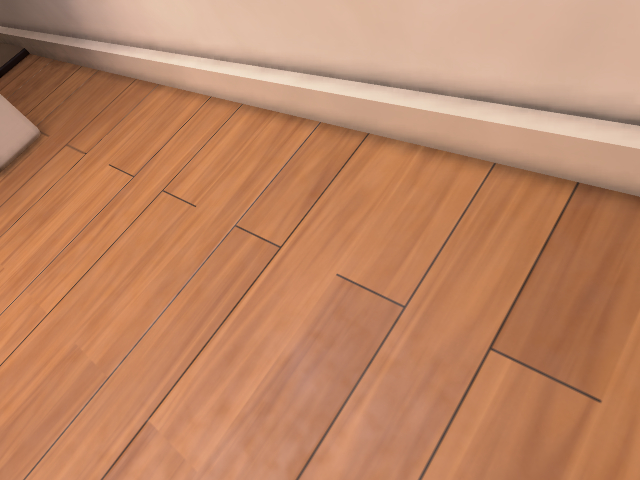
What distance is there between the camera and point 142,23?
1201 mm

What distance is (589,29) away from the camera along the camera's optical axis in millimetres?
537

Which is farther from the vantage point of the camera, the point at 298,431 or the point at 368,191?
the point at 368,191

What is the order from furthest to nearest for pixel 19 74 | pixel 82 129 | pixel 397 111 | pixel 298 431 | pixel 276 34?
pixel 19 74
pixel 82 129
pixel 276 34
pixel 397 111
pixel 298 431

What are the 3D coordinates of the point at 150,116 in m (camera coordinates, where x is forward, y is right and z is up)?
(1.242, -0.476, 0.347)

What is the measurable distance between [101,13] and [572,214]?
4.467 feet

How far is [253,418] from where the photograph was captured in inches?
25.00

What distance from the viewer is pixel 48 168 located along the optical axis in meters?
1.27

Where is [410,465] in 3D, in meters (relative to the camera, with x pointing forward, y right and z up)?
(0.534, 0.109, -0.272)

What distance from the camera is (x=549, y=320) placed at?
0.57m

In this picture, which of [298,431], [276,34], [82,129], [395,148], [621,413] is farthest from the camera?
[82,129]

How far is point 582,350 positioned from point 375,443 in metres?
0.28

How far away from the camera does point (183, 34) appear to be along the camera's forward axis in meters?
1.12

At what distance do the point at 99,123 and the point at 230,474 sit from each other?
3.683ft

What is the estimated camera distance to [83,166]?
1211 mm

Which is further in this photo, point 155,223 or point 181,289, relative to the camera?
point 155,223

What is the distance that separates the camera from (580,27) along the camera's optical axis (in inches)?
21.30

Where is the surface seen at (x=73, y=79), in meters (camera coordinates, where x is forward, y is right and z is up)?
(1.590, -0.887, 0.578)

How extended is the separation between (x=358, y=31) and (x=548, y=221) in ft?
1.45

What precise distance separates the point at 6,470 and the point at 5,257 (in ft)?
1.82

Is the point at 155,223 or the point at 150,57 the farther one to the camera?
the point at 150,57

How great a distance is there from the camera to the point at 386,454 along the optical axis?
549 millimetres

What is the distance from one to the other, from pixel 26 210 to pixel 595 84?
4.273 feet
